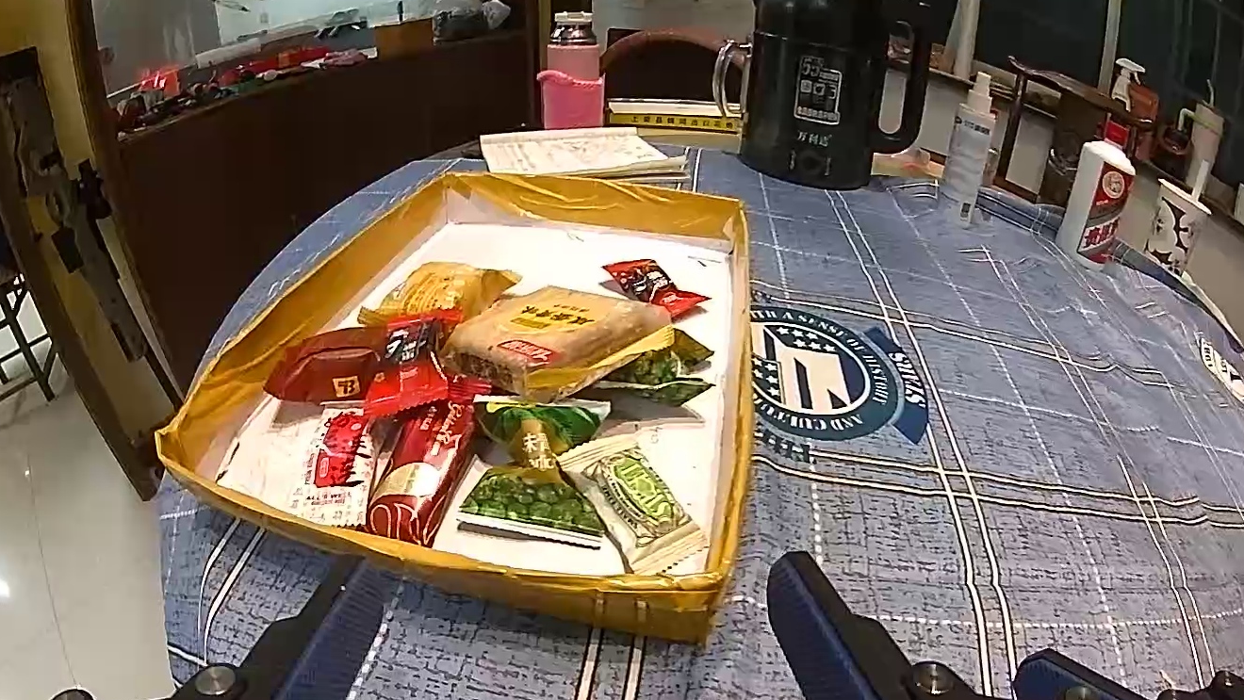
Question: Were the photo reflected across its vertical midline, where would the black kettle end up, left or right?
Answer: Left

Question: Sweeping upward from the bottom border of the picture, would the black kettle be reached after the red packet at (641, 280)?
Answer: Yes

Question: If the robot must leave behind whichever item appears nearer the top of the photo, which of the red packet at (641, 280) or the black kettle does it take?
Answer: The red packet

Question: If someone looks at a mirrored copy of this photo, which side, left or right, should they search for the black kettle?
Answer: Left

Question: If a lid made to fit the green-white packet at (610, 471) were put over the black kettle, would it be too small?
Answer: Yes

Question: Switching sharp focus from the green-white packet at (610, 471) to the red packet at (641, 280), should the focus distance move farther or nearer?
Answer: Farther

